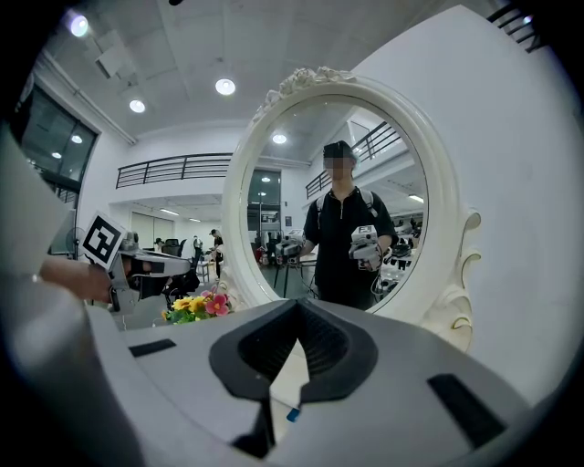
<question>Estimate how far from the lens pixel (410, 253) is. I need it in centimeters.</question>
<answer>around 239.5 cm</answer>
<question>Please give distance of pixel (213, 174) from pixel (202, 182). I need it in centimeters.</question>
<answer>around 39.7 cm</answer>
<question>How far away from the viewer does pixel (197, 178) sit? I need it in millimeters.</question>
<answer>around 3401 mm</answer>
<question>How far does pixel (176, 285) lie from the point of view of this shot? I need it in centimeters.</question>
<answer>around 159.0 cm</answer>
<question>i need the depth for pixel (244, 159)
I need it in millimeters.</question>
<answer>around 379 mm</answer>
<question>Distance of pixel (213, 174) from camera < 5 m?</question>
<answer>yes</answer>
